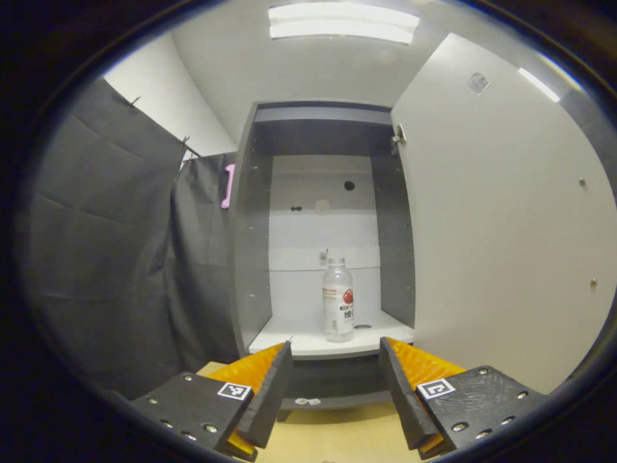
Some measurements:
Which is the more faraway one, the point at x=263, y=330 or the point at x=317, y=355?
The point at x=263, y=330.
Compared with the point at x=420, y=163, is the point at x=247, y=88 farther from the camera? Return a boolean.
True
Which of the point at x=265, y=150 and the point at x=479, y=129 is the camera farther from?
The point at x=265, y=150.
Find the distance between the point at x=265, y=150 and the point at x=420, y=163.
459 mm.
